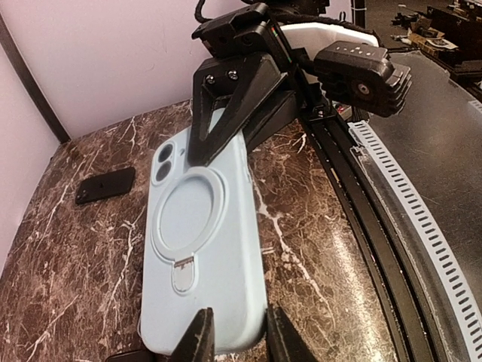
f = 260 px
[request] How distant is the phone seen at (203,263) from the gripper fingertips in inches?
[reply] 1.3 in
